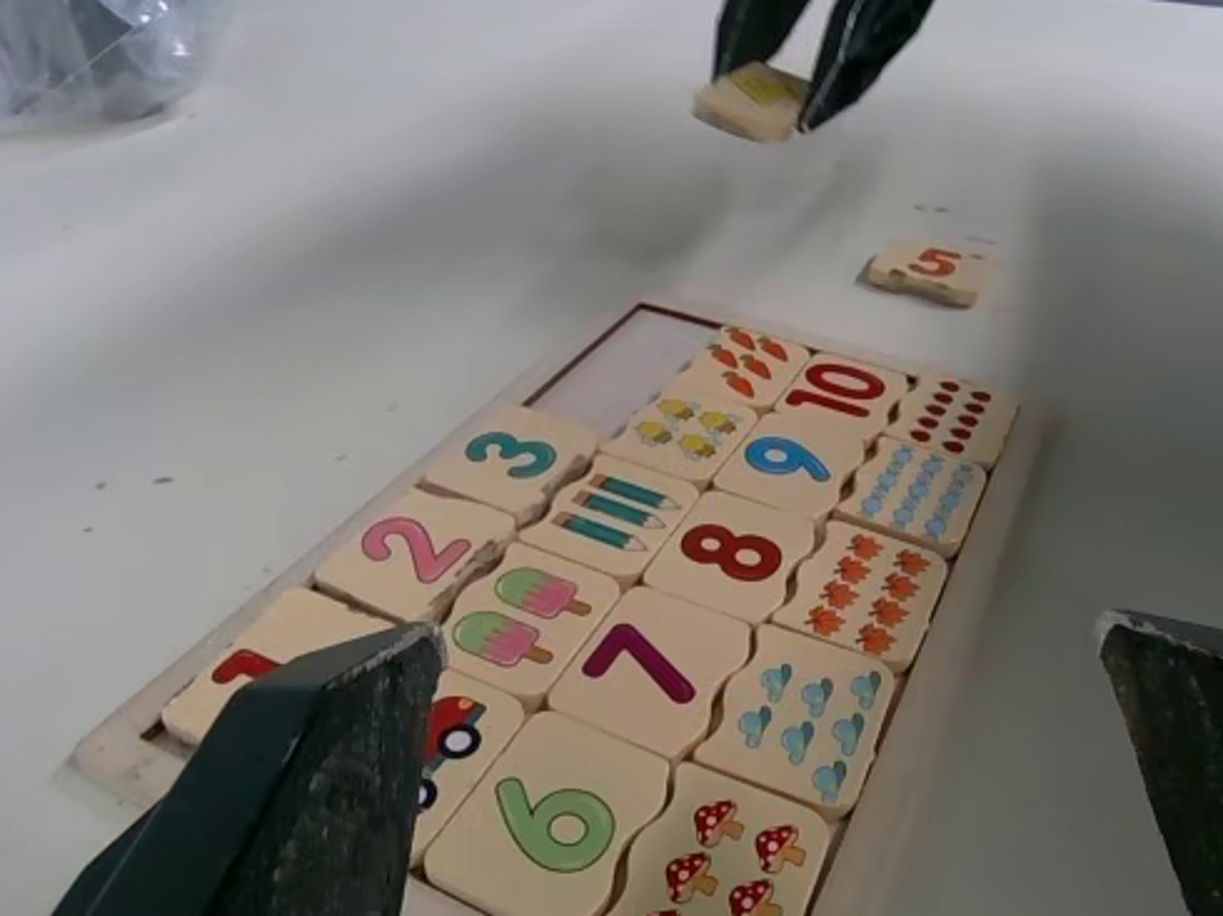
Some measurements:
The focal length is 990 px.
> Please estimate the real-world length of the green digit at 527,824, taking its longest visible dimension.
1.8 centimetres
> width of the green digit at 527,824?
1.2 centimetres
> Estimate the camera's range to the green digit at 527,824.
15.4 centimetres
